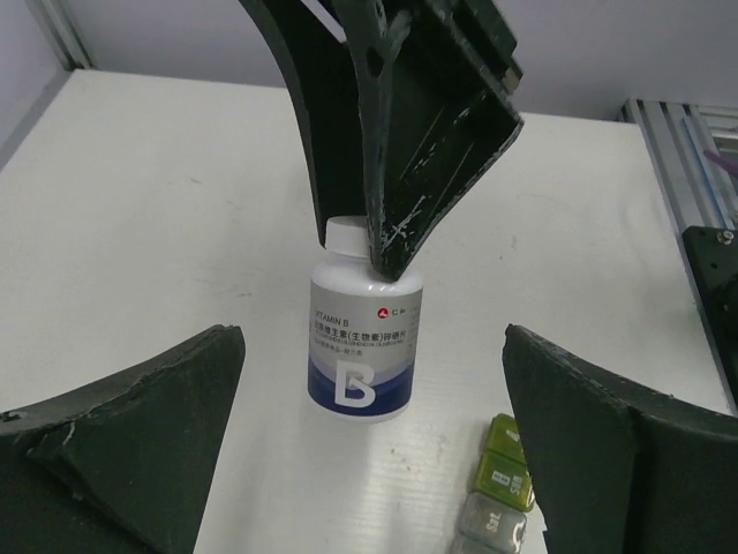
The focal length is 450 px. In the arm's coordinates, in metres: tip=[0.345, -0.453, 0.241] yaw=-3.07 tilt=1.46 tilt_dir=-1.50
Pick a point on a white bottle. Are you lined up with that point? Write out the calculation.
White bottle: at (364, 316)
Going straight down, the gripper lands at: (368, 388)
Error right in the picture: about -0.001 m
Error up in the picture: about 0.021 m
Picture right, in the arm's axes = (cos(yaw), sin(yaw)) = (cos(-3.07), sin(-3.07)) = (-0.997, -0.072)
Picture up, in the arm's axes = (-sin(yaw), cos(yaw)) = (0.072, -0.997)
Move = error right * picture right + error up * picture up = -0.001 * (-0.997, -0.072) + 0.021 * (0.072, -0.997) = (0.003, -0.021) m
Goal = tip + move = (0.345, -0.453) + (0.003, -0.021) = (0.348, -0.474) m
Distance to move = sqrt(0.003^2 + (-0.021)^2) = 0.021 m
Lined up (within 0.02 m)? 0.021 >= 0.02, so no
